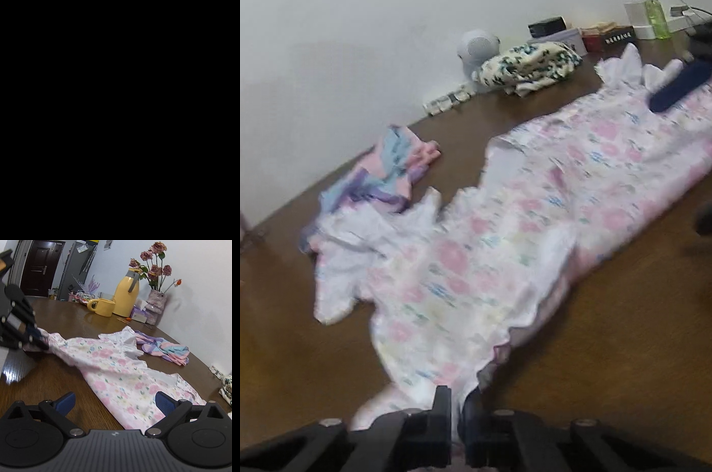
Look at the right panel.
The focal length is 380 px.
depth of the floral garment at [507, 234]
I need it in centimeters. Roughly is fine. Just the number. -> 27
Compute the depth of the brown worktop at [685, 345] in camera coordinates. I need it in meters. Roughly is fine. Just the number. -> 0.16
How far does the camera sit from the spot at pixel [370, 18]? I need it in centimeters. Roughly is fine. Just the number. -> 67
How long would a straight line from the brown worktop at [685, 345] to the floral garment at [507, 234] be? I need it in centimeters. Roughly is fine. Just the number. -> 14
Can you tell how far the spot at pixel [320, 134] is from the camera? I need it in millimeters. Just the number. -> 751
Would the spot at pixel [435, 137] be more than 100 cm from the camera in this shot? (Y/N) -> N.
